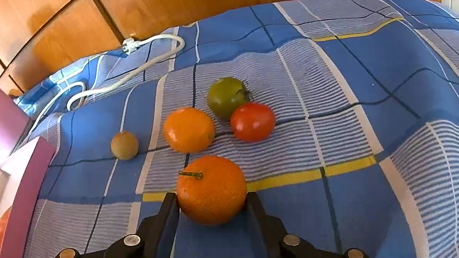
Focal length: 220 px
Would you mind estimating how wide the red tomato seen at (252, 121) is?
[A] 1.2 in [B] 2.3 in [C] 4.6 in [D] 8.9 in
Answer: [A] 1.2 in
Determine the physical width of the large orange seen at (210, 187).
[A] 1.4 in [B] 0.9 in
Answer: [A] 1.4 in
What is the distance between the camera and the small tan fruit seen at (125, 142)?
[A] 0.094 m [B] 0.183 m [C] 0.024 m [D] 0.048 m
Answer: [B] 0.183 m
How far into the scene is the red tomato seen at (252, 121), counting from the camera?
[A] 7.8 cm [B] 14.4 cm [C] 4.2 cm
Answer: [B] 14.4 cm
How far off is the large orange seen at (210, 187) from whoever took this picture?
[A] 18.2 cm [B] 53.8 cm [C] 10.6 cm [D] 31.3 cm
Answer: [C] 10.6 cm
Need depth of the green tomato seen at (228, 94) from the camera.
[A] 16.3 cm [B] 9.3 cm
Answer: [A] 16.3 cm
